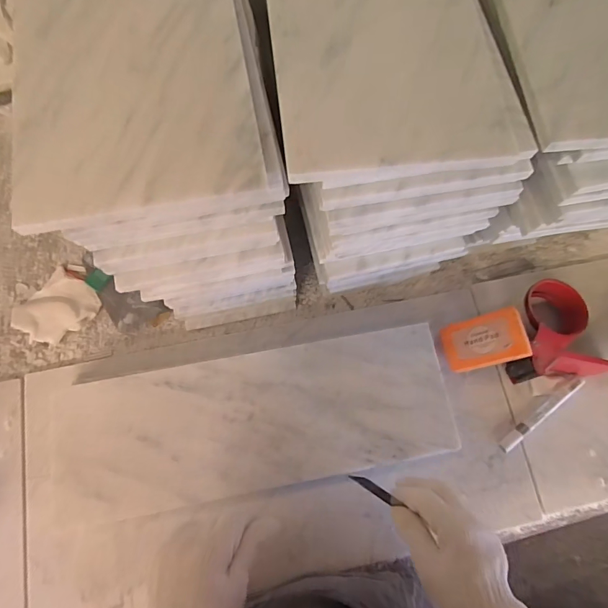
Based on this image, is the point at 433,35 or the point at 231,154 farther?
the point at 433,35

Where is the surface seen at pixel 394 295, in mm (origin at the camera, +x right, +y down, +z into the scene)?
(130, -13, 557)

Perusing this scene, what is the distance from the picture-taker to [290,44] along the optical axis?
0.274m

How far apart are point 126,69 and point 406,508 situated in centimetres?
43.4

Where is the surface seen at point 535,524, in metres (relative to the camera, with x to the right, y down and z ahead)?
(0.285, 0.272, 0.478)

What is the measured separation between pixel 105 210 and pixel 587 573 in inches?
57.77

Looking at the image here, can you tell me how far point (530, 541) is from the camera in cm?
105.2

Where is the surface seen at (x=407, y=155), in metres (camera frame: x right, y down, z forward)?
(0.067, -0.096, 0.251)

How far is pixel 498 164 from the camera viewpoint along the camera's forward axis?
0.261m

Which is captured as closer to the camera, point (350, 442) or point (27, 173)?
point (27, 173)

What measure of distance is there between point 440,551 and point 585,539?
1098 mm

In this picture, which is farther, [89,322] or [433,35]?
[89,322]

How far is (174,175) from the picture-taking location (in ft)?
0.774

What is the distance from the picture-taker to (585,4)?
28.7cm

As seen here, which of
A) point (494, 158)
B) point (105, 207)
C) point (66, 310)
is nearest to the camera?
point (105, 207)

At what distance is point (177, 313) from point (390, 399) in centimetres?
27.8

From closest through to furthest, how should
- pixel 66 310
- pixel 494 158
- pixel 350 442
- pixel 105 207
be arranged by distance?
pixel 105 207, pixel 494 158, pixel 350 442, pixel 66 310

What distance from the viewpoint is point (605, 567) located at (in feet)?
3.557

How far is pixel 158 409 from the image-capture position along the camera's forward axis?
444 mm

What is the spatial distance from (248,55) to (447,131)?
0.487 ft

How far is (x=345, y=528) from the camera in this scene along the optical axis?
464mm

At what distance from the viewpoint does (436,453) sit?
0.447 metres

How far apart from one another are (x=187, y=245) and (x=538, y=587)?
127.3 cm
